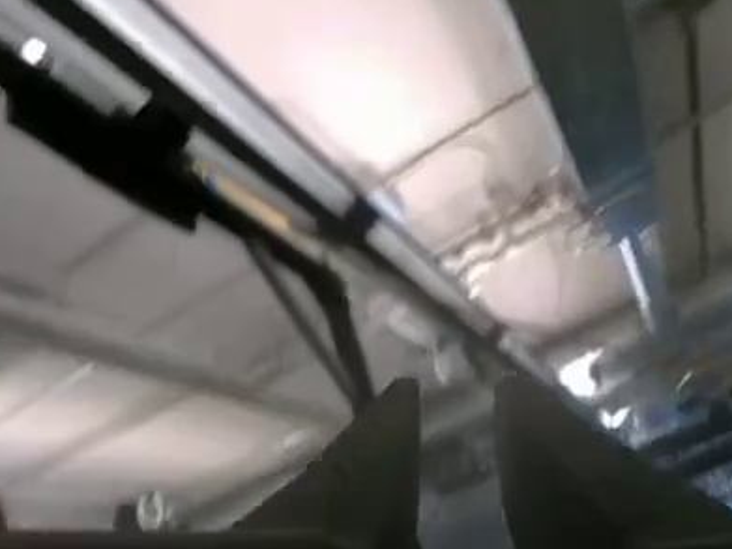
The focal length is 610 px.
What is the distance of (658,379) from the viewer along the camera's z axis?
4.256m

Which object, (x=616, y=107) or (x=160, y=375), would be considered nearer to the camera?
(x=616, y=107)

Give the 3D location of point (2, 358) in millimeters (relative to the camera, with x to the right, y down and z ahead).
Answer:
(-1163, 272, 2012)

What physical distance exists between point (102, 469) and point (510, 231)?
2049 millimetres

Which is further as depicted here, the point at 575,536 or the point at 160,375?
the point at 160,375

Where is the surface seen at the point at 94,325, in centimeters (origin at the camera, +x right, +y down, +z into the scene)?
(-88.0, 16.6, 203.0)

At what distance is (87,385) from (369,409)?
2402mm

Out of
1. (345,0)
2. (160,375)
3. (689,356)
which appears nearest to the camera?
(345,0)

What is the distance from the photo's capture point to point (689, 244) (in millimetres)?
3335

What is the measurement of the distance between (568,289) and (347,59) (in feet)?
6.578

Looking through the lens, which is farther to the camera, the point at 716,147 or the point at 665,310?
the point at 665,310

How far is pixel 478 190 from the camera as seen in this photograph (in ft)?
7.384

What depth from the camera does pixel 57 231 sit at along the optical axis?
1688 mm

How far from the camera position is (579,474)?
0.227ft

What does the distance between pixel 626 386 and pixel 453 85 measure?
3209 millimetres

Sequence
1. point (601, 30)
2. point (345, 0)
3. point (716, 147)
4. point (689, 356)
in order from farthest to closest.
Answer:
1. point (689, 356)
2. point (716, 147)
3. point (601, 30)
4. point (345, 0)

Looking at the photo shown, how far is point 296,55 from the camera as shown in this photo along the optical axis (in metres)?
1.550

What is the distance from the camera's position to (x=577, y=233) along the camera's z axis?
276.4cm

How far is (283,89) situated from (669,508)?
1649mm

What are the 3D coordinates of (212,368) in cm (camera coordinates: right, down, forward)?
(-59.3, 36.6, 240.2)

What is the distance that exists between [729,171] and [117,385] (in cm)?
292.6

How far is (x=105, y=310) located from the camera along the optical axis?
1992 millimetres

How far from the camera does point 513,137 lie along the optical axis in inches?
82.53
